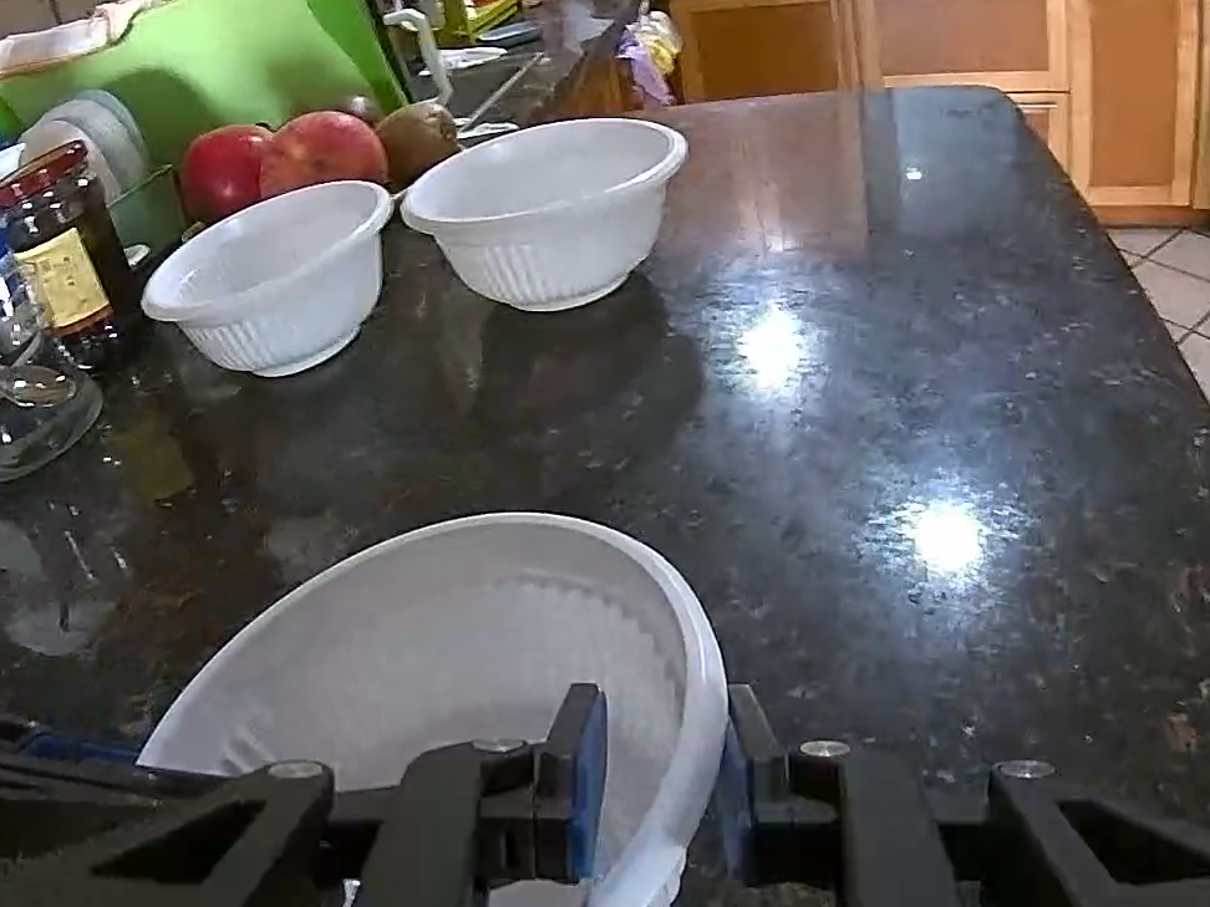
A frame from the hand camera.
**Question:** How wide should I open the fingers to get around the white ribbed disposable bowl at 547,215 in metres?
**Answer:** around 0.100 meters

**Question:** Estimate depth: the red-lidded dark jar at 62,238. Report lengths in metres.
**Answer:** around 0.420 meters

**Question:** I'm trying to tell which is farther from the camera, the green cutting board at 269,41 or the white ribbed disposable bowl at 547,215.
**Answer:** the green cutting board

